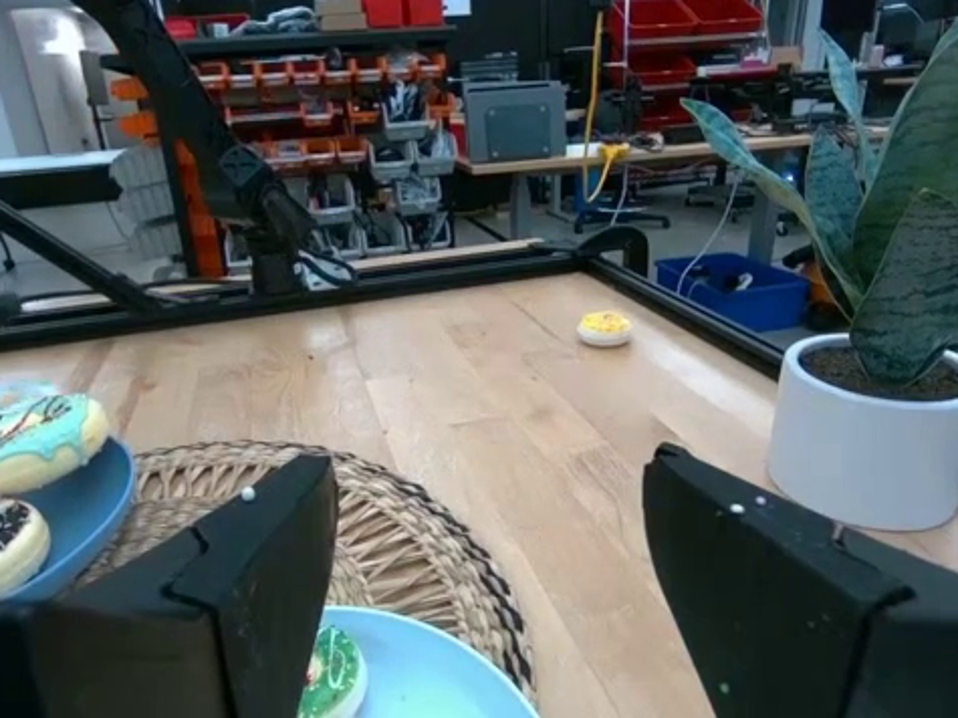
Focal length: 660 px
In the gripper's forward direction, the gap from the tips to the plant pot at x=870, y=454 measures 20 cm.
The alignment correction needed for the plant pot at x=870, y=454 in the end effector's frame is 21 cm to the right and 10 cm down.
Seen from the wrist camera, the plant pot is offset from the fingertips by 21 cm to the right.
